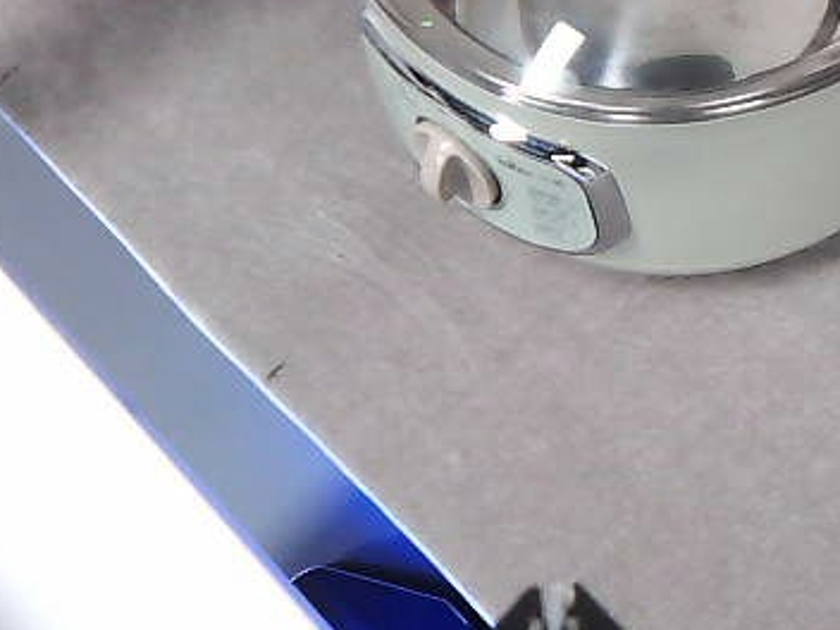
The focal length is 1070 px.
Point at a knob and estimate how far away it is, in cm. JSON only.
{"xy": [454, 173], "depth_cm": 37.9}
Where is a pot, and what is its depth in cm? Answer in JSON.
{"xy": [662, 58], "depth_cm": 44.3}
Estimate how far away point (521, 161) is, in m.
0.36
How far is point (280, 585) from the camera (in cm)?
44.4
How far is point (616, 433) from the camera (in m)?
0.44
